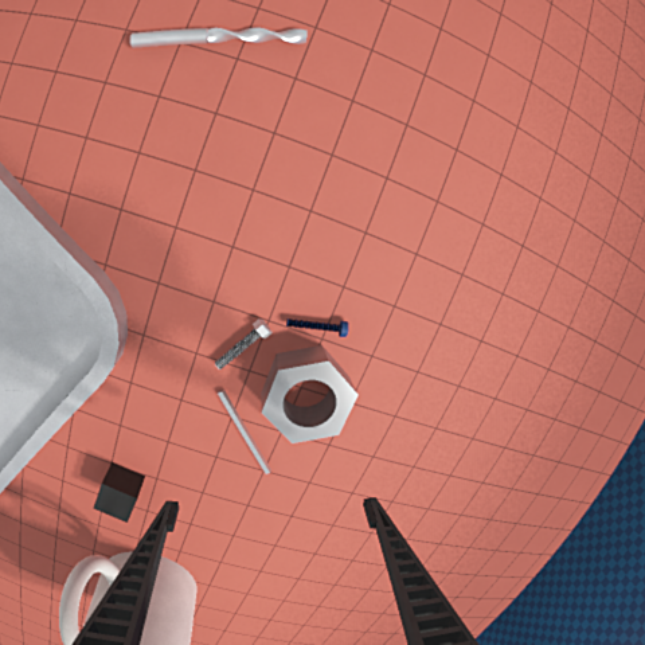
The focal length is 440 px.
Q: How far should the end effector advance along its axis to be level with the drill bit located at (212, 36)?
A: 47 millimetres
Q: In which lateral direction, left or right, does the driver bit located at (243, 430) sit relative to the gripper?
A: Left
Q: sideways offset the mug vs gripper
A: 61 millimetres to the left
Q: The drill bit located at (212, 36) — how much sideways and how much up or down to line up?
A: 25 millimetres to the left; 190 millimetres up
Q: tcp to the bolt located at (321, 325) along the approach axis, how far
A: 52 millimetres
